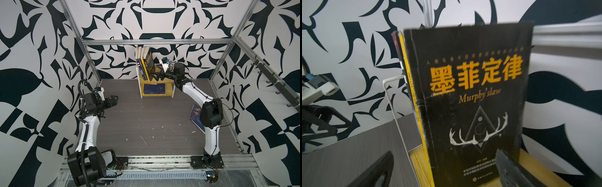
- The black book located at (472, 103), left of the hand or right of it? Tell me briefly.
- I'm going with right.
- To aim straight at the black book located at (472, 103), how far up or down in the tool frame should the gripper travel? Use mm. Roughly is fine. Tell me briefly.
- That's 19 millimeters up, gripper frame.
- How far forward, along the gripper's axis, is the black book located at (472, 103) from the tips of the jaws? Use mm. Roughly is fine. Tell me briefly.
- About 49 millimeters, forward only.
